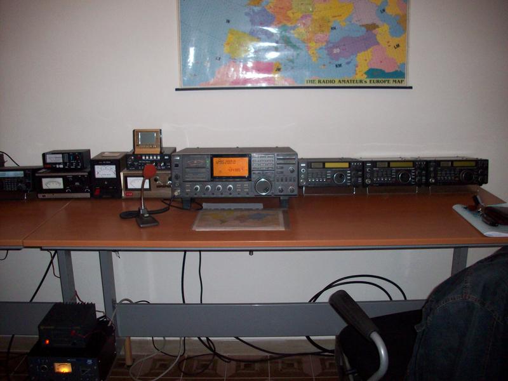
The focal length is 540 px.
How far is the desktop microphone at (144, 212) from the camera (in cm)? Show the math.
Edge pixels: (144, 166), (147, 227)
Actual span parallel to the image plane ≈ 19.2 cm
Span in the image = sqrt((147 - 144)^2 + (227 - 166)^2) = 61 px
Depth = focal length * actual span / span in the image = 540 * 19.2 / 61 = 170.0 cm
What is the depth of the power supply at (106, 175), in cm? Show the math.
Edge pixels: (109, 151), (109, 197)
Actual span parallel to the image plane ≈ 17.6 cm
Span in the image = 197 - 151 = 46 px
Depth = focal length * actual span / span in the image = 540 * 17.6 / 46 = 206.6 cm
